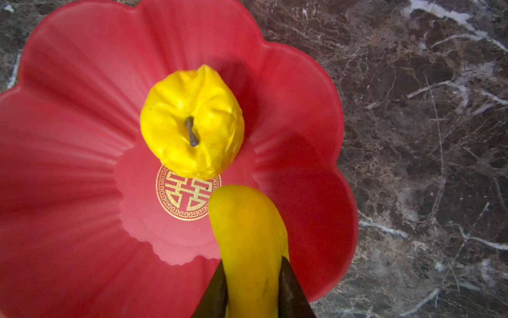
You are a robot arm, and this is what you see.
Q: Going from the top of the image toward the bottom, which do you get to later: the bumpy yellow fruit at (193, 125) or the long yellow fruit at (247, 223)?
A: The long yellow fruit
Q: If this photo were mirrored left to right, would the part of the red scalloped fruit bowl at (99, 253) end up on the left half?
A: No
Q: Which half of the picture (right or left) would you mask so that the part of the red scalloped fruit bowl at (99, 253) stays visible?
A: Right
